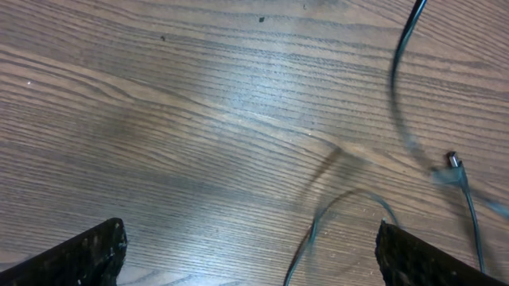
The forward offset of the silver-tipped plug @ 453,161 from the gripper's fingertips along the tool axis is 17.0 cm.
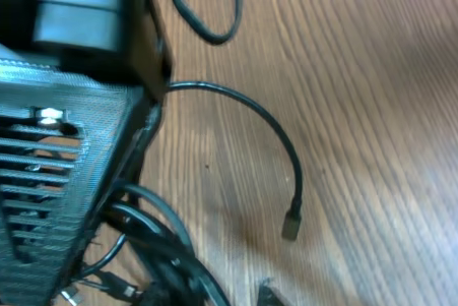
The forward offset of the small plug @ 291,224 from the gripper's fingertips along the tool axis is 18.5 cm.
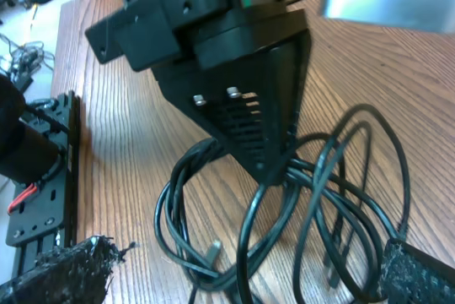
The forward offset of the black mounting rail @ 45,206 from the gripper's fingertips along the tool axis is 19.5 cm.
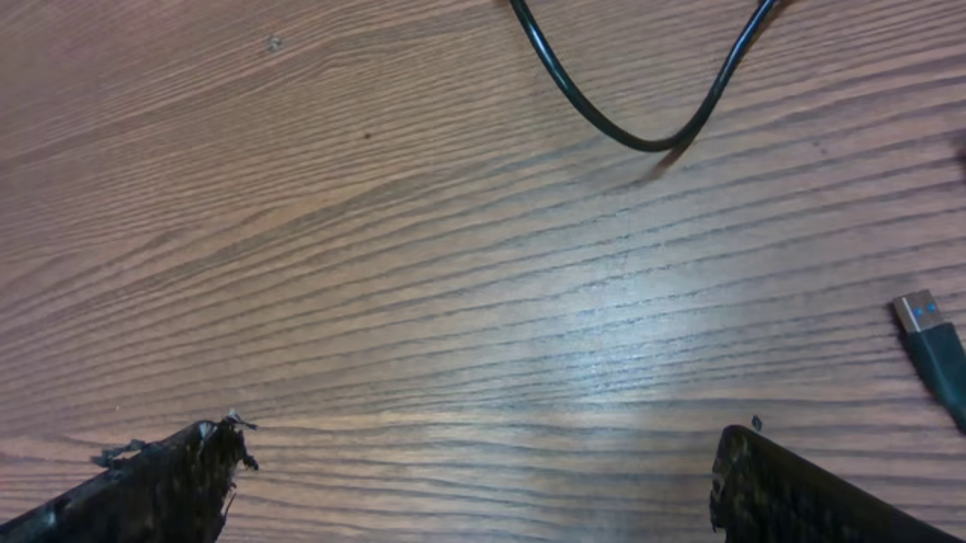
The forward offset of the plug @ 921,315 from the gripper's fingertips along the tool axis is 7.6 cm.
